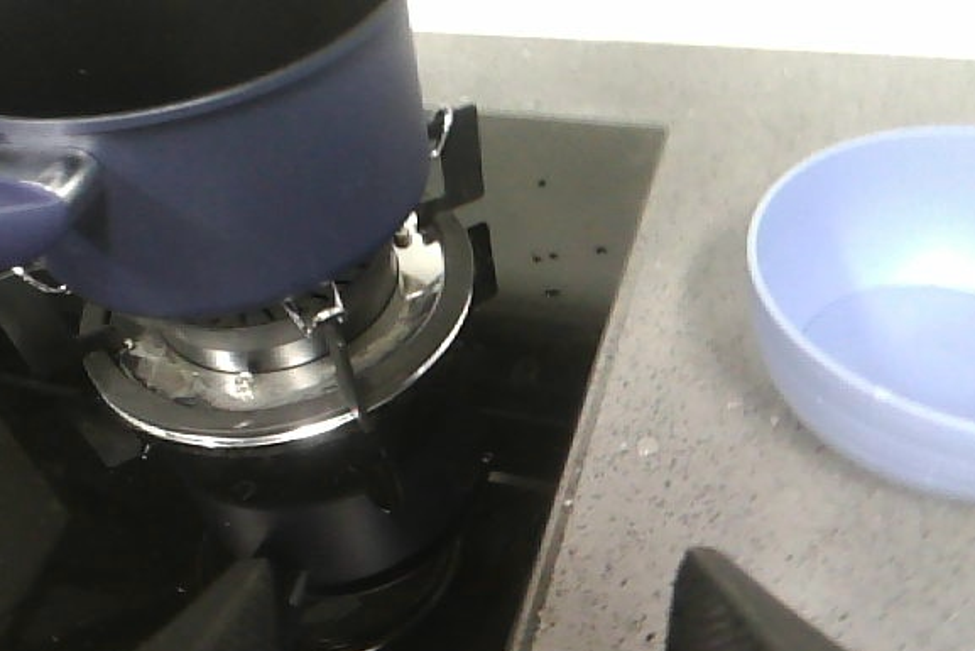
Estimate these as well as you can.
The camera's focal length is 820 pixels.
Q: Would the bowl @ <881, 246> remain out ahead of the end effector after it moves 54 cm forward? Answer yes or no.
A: No.
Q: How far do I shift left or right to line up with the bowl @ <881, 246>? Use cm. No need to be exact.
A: 16 right
